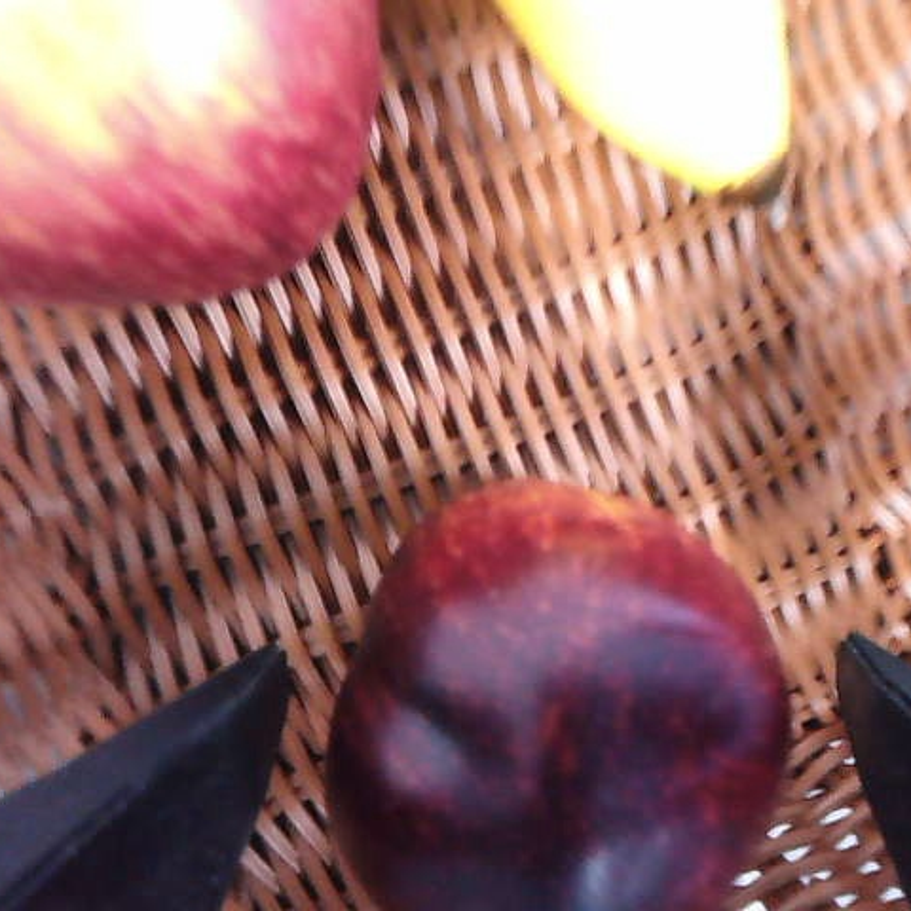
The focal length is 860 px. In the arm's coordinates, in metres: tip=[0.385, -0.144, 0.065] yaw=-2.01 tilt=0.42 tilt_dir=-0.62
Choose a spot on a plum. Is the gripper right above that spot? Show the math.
Plum: pixel (562, 705)
Going straight down, the gripper lands at: (573, 663)
Offset right in the image ≈ -0.004 m
Offset up in the image ≈ 0.001 m
Image right, in the arm's axes = (cos(yaw), sin(yaw)) = (cos(-2.01), sin(-2.01)) = (-0.425, -0.905)
Image up, in the arm's axes = (-sin(yaw), cos(yaw)) = (0.905, -0.425)
Move = offset right · image right + offset up · image up = -0.004 · (-0.425, -0.905) + 0.001 · (0.905, -0.425) = (0.003, 0.003) m
Target = tip + move = (0.385, -0.144) + (0.003, 0.003) = (0.388, -0.141) m
Distance to move = √(0.003² + 0.003²) = 0.004 m
Lined up (within 0.02 m)? 0.004 < 0.02, so yes
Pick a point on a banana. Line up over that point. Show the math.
Banana: pixel (676, 78)
Going straight down, the gripper lands at: (573, 663)
Offset right in the image ≈ 0.014 m
Offset up in the image ≈ 0.083 m
Image right, in the arm's axes = (cos(yaw), sin(yaw)) = (cos(-2.01), sin(-2.01)) = (-0.425, -0.905)
Image up, in the arm's axes = (-sin(yaw), cos(yaw)) = (0.905, -0.425)
Move = offset right · image right + offset up · image up = 0.014 · (-0.425, -0.905) + 0.083 · (0.905, -0.425) = (0.069, -0.048) m
Target = tip + move = (0.385, -0.144) + (0.069, -0.048) = (0.454, -0.192) m
Distance to move = √(0.069² + (-0.048)²) = 0.084 m
Lined up to begin with (within 0.02 m)? 0.084 ≥ 0.02, so no
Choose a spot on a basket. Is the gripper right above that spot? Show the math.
Basket: pixel (610, 342)
Going straight down, the gripper lands at: (573, 663)
Offset right in the image ≈ 0.009 m
Offset up in the image ≈ 0.052 m
Image right, in the arm's axes = (cos(yaw), sin(yaw)) = (cos(-2.01), sin(-2.01)) = (-0.425, -0.905)
Image up, in the arm's axes = (-sin(yaw), cos(yaw)) = (0.905, -0.425)
Move = offset right · image right + offset up · image up = 0.009 · (-0.425, -0.905) + 0.052 · (0.905, -0.425) = (0.043, -0.030) m
Target = tip + move = (0.385, -0.144) + (0.043, -0.030) = (0.428, -0.174) m
Distance to move = √(0.043² + (-0.030)²) = 0.052 m
Lined up (within 0.02 m)? 0.052 ≥ 0.02, so no
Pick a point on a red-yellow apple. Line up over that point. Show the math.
Red-yellow apple: pixel (137, 133)
Going straight down, the gripper lands at: (573, 663)
Offset right in the image ≈ -0.047 m
Offset up in the image ≈ 0.060 m
Image right, in the arm's axes = (cos(yaw), sin(yaw)) = (cos(-2.01), sin(-2.01)) = (-0.425, -0.905)
Image up, in the arm's axes = (-sin(yaw), cos(yaw)) = (0.905, -0.425)
Move = offset right · image right + offset up · image up = -0.047 · (-0.425, -0.905) + 0.060 · (0.905, -0.425) = (0.074, 0.017) m
Target = tip + move = (0.385, -0.144) + (0.074, 0.017) = (0.459, -0.127) m
Distance to move = √(0.074² + 0.017²) = 0.076 m
Lined up to begin with (within 0.02 m)? 0.076 ≥ 0.02, so no
